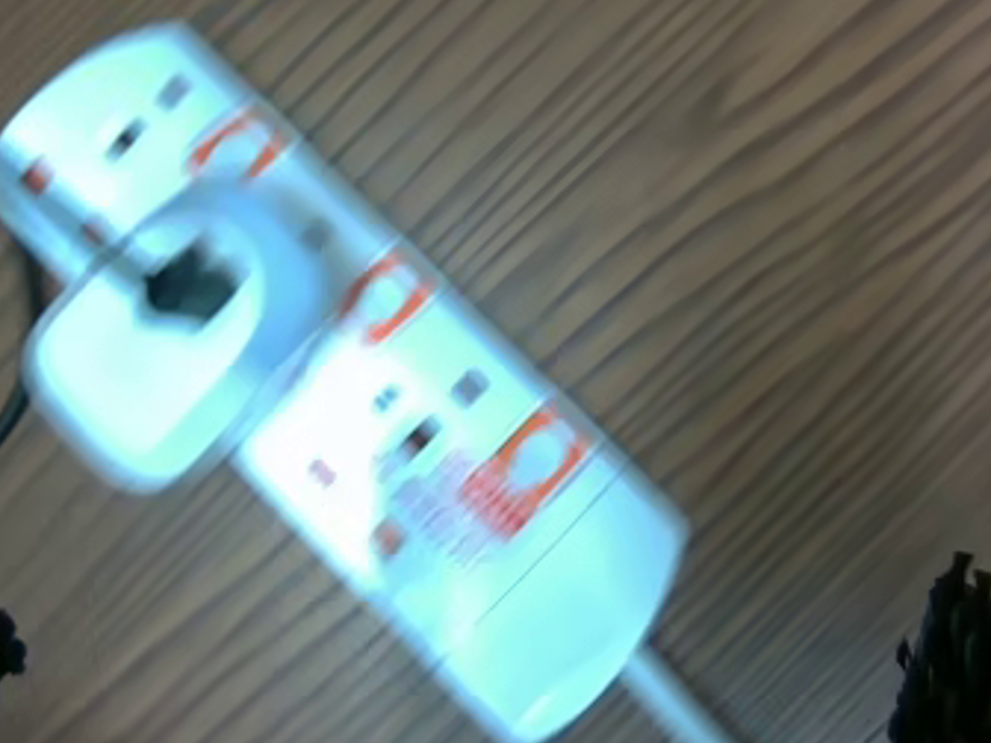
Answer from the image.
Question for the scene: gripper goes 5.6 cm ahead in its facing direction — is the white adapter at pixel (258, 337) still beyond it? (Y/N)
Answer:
Y.
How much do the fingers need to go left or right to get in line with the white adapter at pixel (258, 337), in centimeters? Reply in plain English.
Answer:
Laterally, the white adapter at pixel (258, 337) lies away from the gripper tips by 4.2 cm left.
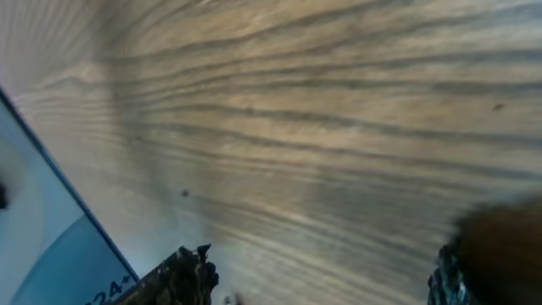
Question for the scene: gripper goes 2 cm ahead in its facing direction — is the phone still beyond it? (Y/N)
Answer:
Y.
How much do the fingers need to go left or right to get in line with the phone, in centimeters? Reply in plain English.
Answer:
Laterally, the phone lies away from the gripper tips by 11.0 cm left.
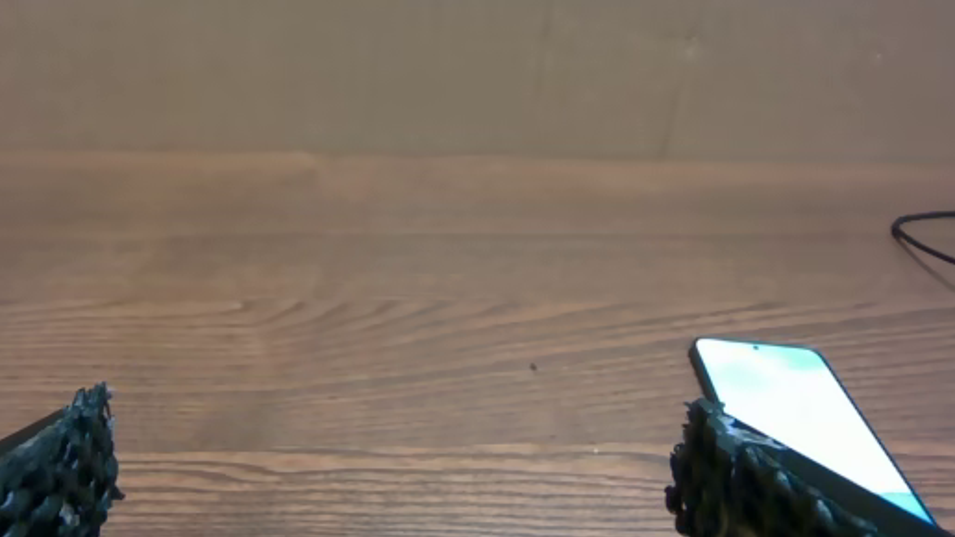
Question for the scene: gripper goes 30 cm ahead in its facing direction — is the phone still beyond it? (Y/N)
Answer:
N.
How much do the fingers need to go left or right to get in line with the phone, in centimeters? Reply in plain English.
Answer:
Laterally, the phone lies away from the gripper tips by 20.7 cm right.
